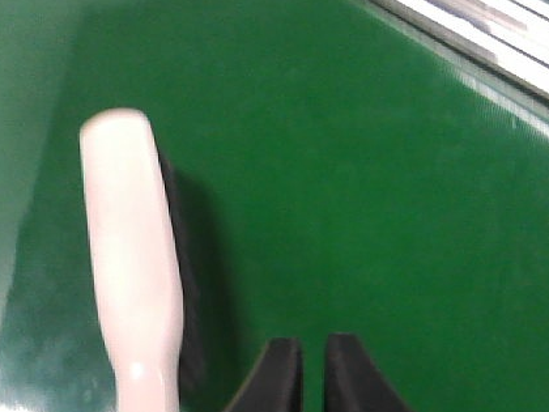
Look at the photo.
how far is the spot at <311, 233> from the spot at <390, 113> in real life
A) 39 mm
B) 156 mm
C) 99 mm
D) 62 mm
C
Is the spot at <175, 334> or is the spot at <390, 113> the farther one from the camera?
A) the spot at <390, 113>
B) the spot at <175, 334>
A
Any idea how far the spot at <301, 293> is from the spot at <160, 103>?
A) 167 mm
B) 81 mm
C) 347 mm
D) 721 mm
A
